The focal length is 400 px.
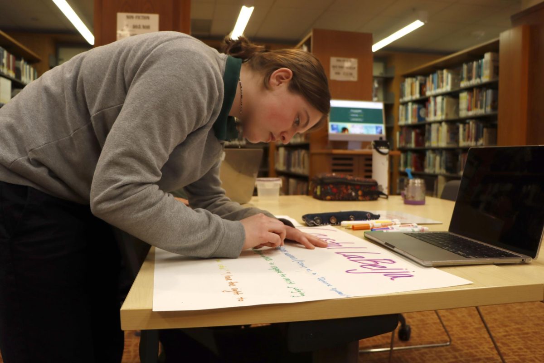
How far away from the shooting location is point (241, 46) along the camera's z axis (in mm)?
975

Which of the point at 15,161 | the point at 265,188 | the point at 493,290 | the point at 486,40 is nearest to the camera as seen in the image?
the point at 493,290

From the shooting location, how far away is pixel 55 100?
796 millimetres

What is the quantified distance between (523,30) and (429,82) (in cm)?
195

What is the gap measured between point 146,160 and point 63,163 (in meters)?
0.25

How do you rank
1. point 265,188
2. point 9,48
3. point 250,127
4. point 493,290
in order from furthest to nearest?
point 9,48
point 265,188
point 250,127
point 493,290

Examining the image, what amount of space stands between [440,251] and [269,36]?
6226 millimetres

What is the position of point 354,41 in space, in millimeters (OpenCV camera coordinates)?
(698, -1176, 3406)

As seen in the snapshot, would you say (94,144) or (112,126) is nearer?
(112,126)

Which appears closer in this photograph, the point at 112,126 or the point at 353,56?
the point at 112,126

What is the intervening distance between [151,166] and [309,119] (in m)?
0.41

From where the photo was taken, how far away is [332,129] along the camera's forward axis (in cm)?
298

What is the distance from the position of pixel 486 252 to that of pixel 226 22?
5.87m

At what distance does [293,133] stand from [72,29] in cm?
633

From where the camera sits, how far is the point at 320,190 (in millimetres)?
1862

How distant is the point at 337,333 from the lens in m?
0.54

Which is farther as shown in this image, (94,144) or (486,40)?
(486,40)

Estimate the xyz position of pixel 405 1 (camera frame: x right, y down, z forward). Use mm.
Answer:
(1685, -2269, 5098)

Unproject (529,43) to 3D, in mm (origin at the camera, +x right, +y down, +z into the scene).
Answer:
(2365, -1269, 3713)

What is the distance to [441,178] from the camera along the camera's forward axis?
5.45 metres

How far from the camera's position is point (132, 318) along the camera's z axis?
0.50 meters

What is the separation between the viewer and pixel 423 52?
281 inches

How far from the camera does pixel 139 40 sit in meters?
0.76
